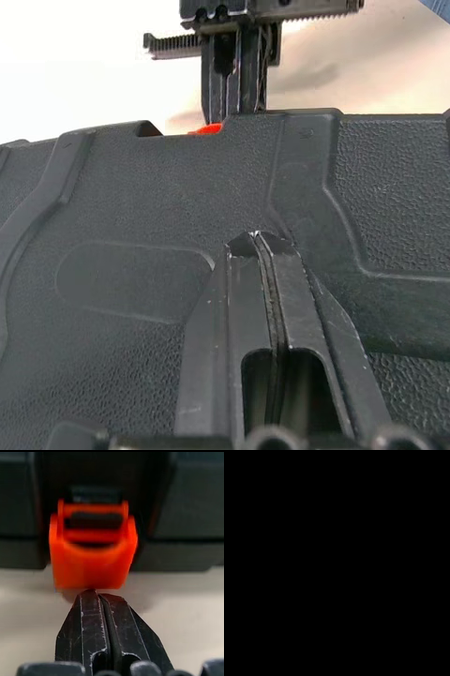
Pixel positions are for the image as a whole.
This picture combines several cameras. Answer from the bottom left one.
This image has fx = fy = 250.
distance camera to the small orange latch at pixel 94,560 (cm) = 7
